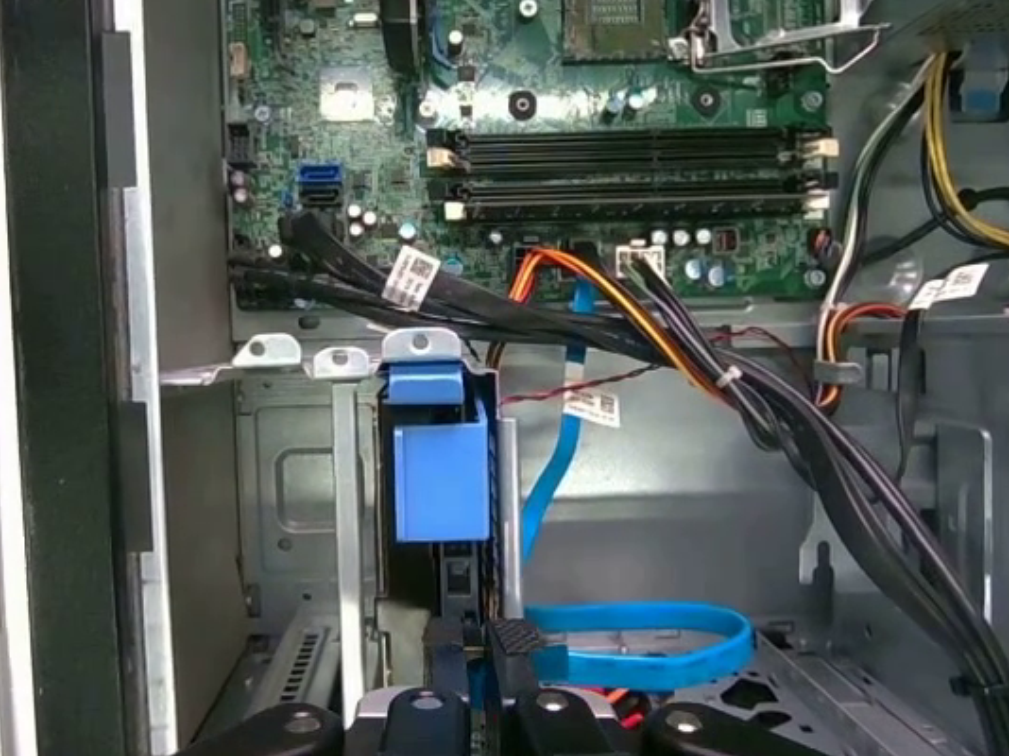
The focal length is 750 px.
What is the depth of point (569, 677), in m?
0.160
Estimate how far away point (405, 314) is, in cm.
24.7
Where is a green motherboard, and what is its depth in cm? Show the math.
Position in the image: (535, 76)
Edge pixels: (227, 100), (824, 100)
Span in pixels = 824 - 227 = 597 px
True span: about 24.3 cm
Distance = focal length * true span / span in pixels = 750 * 24.3 / 597 = 30.5 cm
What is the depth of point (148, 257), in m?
0.156
